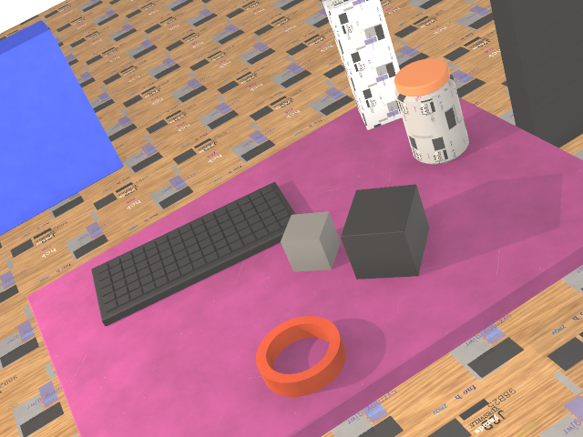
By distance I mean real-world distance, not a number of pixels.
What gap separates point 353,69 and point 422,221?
0.31 metres

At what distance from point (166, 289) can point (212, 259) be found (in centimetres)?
7.5

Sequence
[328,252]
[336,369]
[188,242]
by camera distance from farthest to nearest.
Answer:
[188,242]
[328,252]
[336,369]

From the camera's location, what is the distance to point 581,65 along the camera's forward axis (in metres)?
2.49

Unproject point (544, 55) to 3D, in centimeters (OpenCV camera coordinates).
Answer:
(70.7, -45.5, 240.8)

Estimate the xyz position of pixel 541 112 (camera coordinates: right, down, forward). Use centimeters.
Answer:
(72.4, -30.7, 249.5)

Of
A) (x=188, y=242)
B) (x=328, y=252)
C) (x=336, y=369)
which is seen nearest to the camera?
(x=336, y=369)

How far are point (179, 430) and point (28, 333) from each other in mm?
1916

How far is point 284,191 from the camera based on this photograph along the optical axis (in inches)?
50.19

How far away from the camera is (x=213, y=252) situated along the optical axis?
1.18 meters

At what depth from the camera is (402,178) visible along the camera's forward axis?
1204 mm

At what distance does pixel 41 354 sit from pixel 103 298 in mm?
1566

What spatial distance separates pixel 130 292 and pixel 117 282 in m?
0.04

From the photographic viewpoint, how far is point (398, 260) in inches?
40.50

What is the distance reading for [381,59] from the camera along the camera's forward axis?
126.7 cm

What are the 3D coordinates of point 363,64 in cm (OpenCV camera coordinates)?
(10.7, -22.8, 126.7)

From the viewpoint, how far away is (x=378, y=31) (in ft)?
4.07

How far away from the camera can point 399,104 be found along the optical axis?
1.17 metres

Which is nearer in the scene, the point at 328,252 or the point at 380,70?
the point at 328,252

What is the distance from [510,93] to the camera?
2522 millimetres

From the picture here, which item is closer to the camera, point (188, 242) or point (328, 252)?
point (328, 252)

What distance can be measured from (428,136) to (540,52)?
137.4 centimetres
